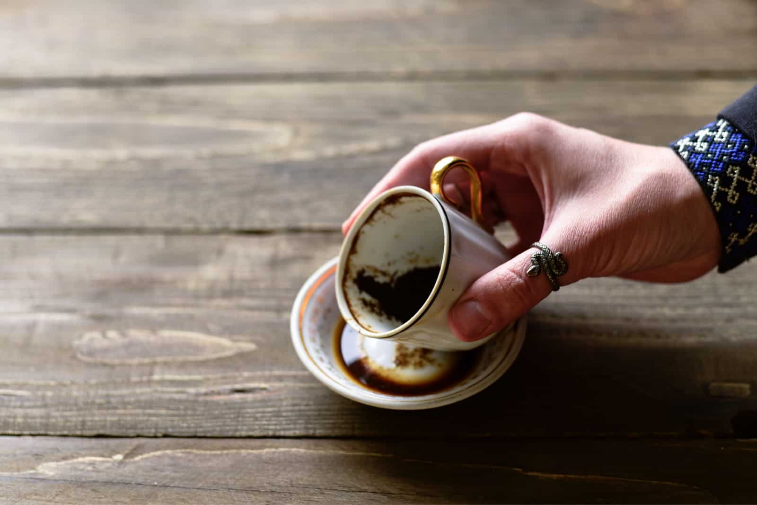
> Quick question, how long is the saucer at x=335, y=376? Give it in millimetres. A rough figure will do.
95
